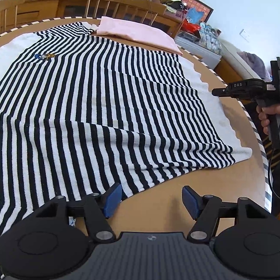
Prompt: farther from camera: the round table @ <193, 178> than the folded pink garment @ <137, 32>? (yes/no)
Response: No

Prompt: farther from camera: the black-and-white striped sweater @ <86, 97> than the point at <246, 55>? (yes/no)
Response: No

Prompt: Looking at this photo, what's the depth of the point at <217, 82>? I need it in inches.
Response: Approximately 19.5 in

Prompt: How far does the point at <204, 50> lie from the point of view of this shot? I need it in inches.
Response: Approximately 44.9 in

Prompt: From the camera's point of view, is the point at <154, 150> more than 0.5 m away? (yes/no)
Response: No

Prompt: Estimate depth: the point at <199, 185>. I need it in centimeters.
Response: Approximately 21.4 cm

